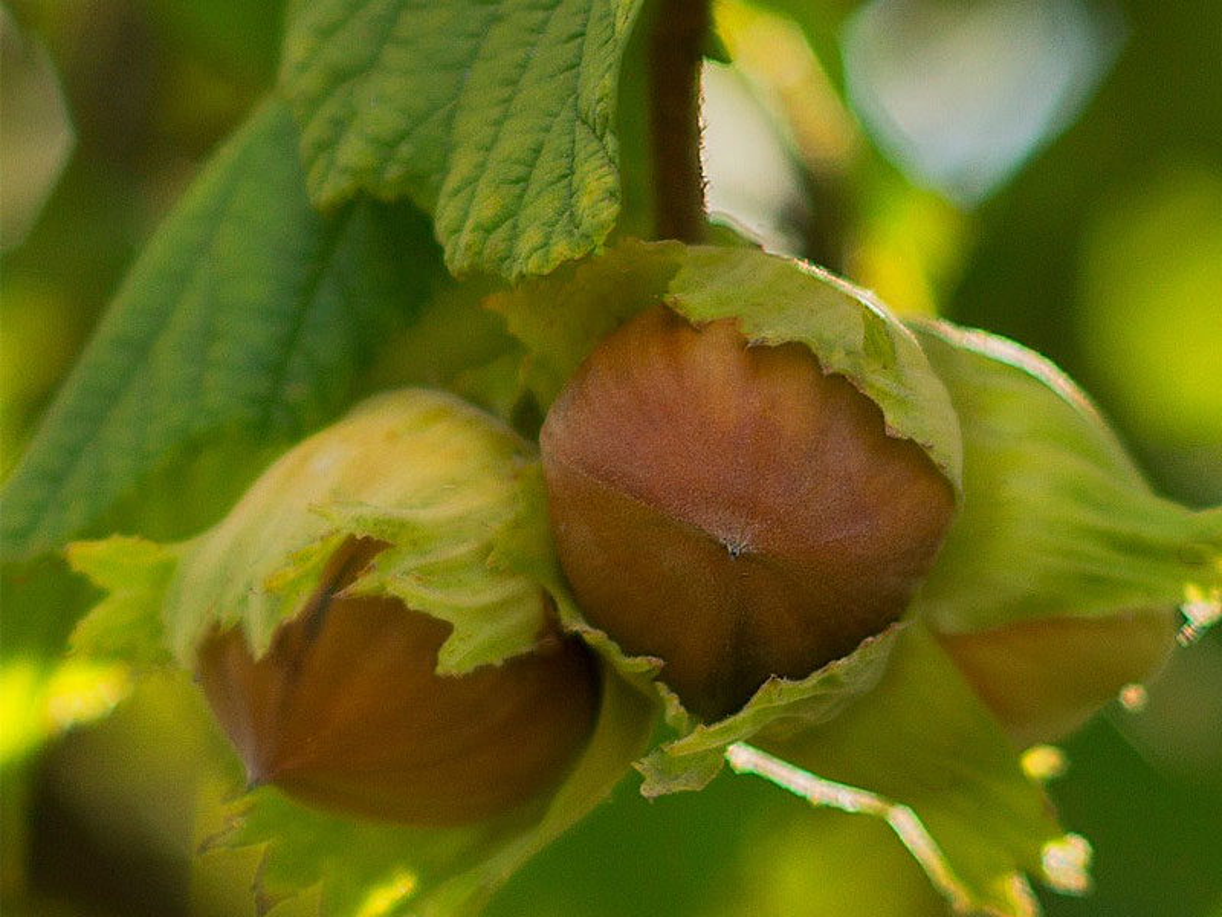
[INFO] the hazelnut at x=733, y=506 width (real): 17mm
